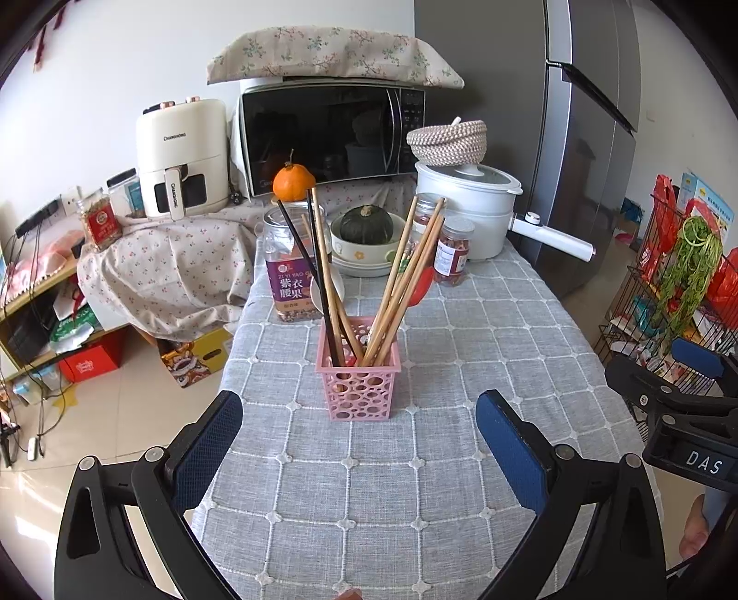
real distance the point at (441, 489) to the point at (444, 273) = 0.367 metres
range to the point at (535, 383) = 0.340 metres
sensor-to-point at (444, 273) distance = 0.498 metres
